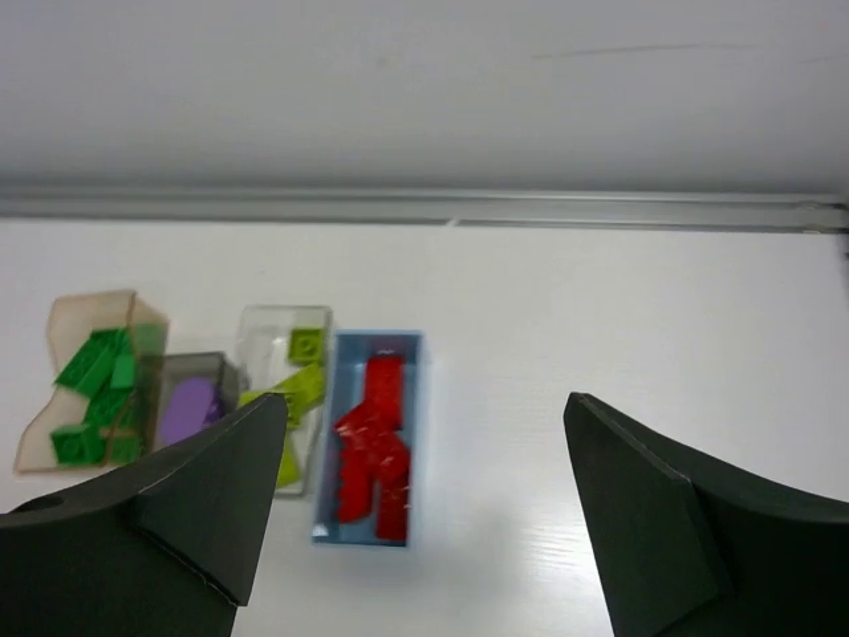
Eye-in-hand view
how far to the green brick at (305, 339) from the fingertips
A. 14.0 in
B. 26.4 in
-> A. 14.0 in
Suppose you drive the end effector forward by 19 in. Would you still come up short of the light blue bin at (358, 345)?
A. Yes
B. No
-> B. No
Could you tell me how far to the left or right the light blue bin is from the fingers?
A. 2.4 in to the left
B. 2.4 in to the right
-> A. 2.4 in to the left
